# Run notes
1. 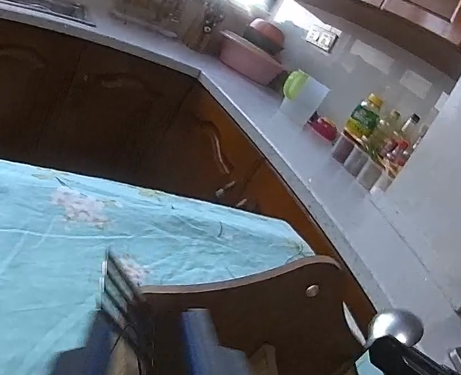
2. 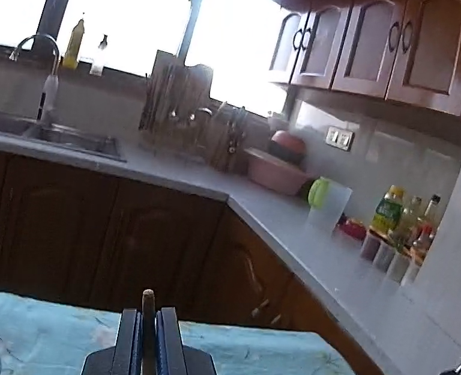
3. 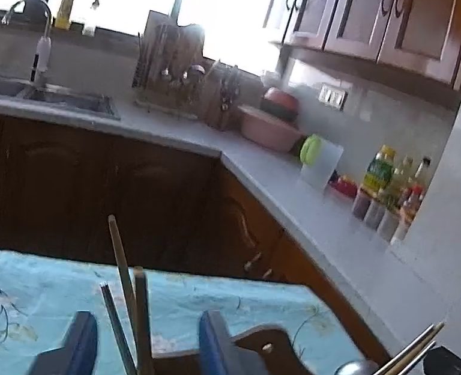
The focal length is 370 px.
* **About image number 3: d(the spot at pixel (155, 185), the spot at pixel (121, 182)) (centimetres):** 11.6
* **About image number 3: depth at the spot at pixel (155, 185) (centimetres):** 122.1
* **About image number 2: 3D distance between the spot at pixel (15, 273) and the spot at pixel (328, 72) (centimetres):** 131.9
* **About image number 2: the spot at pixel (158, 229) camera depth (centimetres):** 119.1
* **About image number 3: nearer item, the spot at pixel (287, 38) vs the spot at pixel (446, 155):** spot at pixel (446, 155)
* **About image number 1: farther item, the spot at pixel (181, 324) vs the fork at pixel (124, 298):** spot at pixel (181, 324)
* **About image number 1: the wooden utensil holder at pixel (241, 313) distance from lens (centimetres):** 15.5
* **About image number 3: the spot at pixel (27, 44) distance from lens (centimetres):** 133.6
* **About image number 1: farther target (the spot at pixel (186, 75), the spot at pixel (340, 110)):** spot at pixel (340, 110)
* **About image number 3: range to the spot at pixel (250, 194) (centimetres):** 104.1
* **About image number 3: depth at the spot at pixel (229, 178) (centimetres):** 116.9
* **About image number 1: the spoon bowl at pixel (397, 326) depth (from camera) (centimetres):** 19.5
